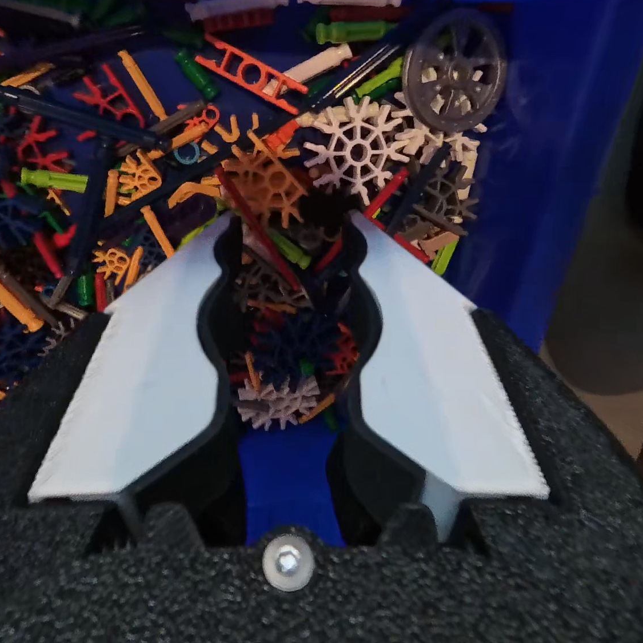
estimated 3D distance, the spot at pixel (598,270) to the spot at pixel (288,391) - 16cm
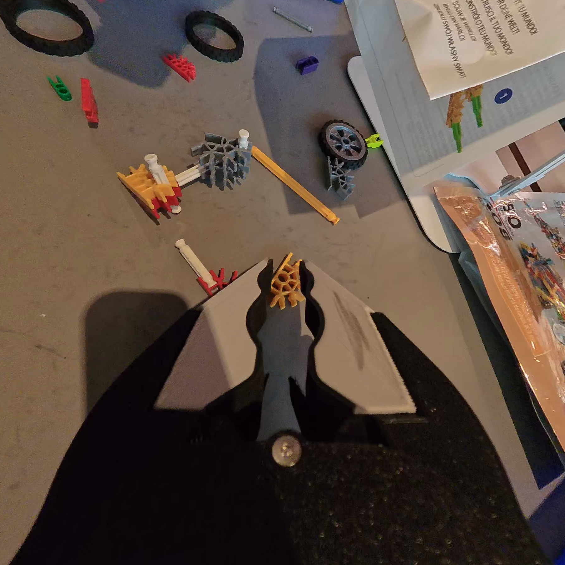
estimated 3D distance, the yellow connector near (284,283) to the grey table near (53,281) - 12cm
